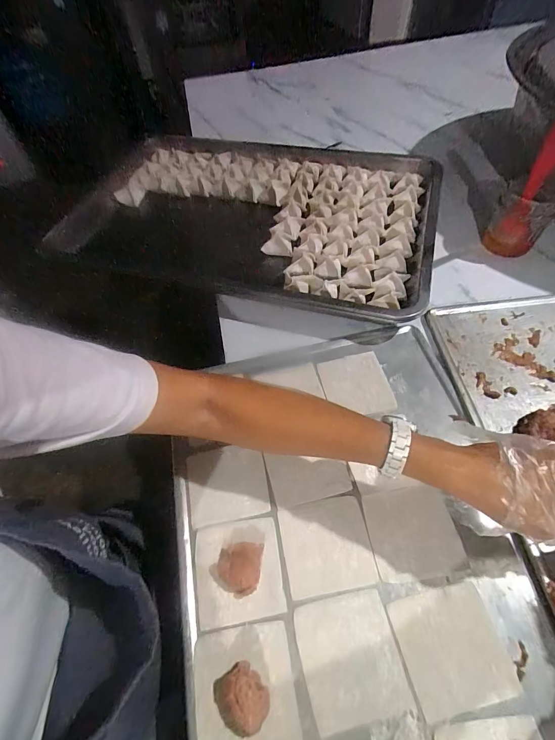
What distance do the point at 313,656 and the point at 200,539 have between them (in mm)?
136

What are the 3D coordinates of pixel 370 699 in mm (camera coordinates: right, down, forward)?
(72, 256, 271)

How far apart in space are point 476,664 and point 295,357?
13.16 inches

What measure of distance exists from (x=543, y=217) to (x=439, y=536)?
0.437 metres

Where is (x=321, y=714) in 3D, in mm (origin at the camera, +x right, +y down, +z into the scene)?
(34, 263, 266)

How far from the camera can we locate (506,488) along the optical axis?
0.825 feet

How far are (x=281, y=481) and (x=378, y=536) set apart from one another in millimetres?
106

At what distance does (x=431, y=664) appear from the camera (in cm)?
28.0

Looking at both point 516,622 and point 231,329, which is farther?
point 231,329

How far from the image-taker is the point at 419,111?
0.925 meters

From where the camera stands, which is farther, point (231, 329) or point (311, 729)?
point (231, 329)

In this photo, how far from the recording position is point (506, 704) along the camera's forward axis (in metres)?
0.265

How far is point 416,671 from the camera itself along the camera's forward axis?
0.279 meters

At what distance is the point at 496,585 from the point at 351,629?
0.436ft

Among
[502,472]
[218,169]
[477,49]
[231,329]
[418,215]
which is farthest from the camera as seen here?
[477,49]

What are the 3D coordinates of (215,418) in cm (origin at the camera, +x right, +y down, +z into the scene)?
(-5.4, 4.3, 30.4)

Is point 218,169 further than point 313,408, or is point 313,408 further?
point 218,169

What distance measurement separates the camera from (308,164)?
25.48 inches

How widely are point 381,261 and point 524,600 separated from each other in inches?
16.40

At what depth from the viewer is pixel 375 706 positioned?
268mm

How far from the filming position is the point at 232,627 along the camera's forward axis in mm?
300

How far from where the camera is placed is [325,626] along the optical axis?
29.5cm

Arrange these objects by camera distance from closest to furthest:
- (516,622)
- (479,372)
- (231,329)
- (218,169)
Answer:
(516,622) → (479,372) → (231,329) → (218,169)
